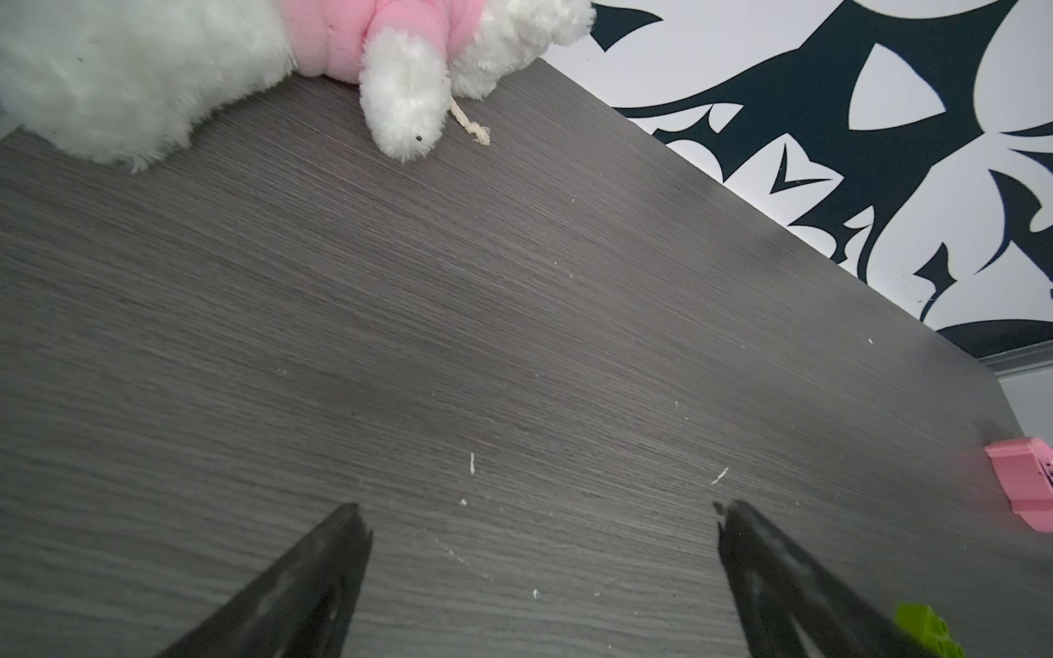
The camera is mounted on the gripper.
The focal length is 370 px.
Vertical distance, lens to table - 202 mm.
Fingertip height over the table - 105 mm.
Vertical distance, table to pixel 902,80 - 167 mm.
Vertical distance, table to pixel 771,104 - 86 mm.
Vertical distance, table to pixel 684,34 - 87 mm.
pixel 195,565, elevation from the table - 0 mm.
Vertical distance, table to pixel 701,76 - 68 mm.
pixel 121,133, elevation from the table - 21 mm.
